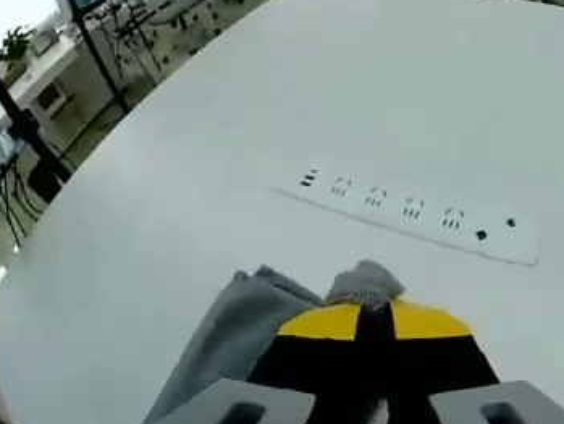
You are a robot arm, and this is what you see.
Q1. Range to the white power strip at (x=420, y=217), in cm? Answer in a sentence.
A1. In this image, the depth of the white power strip at (x=420, y=217) is roughly 31.9 cm.

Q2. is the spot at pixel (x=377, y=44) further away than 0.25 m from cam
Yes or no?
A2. Yes.

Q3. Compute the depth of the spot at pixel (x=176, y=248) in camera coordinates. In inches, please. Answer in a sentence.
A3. Measured from the camera, the spot at pixel (x=176, y=248) is 16.0 in away.

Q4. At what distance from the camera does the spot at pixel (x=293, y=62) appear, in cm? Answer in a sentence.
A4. The distance from the camera to the spot at pixel (x=293, y=62) is 57.2 cm.

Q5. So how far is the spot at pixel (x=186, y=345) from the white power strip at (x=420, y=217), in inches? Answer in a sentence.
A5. A straight line from the spot at pixel (x=186, y=345) to the white power strip at (x=420, y=217) would be 10.7 in long.

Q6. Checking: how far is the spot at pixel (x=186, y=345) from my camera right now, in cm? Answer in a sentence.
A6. Measured from the camera, the spot at pixel (x=186, y=345) is 32.7 cm away.

